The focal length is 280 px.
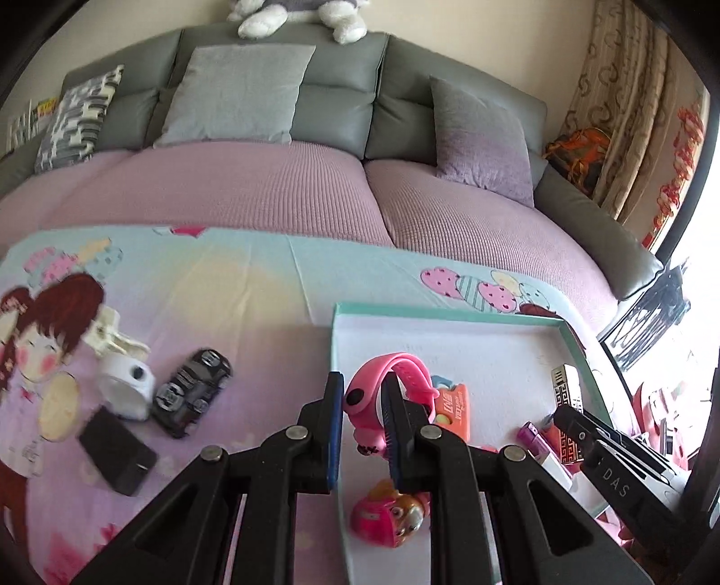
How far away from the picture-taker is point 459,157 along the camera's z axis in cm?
66.7

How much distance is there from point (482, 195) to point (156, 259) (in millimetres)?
747

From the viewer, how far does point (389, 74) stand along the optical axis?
2.304 feet

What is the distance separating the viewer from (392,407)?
3.60 inches

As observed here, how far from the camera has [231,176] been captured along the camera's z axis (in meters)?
0.425

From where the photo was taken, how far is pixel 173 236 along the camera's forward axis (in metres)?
0.282

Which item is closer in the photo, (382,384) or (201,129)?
(382,384)

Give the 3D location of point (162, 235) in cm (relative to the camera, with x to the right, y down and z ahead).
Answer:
(-25.1, -9.6, 27.9)

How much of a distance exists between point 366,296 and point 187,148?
618 millimetres

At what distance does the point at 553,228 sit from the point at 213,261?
904 millimetres

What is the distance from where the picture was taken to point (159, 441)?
0.457 ft

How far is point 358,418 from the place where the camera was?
0.108 meters

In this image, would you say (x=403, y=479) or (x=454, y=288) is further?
(x=454, y=288)

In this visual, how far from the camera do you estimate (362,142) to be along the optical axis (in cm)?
77.8

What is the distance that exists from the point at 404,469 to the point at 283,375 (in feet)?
0.496

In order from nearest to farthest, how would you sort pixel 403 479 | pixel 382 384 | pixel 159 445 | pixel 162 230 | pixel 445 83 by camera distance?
pixel 403 479, pixel 382 384, pixel 159 445, pixel 162 230, pixel 445 83

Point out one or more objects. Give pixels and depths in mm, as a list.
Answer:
- pink watch [367,382]: 111 mm
- teal-rimmed tray [450,312]: 250 mm

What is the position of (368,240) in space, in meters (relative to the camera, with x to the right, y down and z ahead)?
(0.015, -0.107, 0.415)
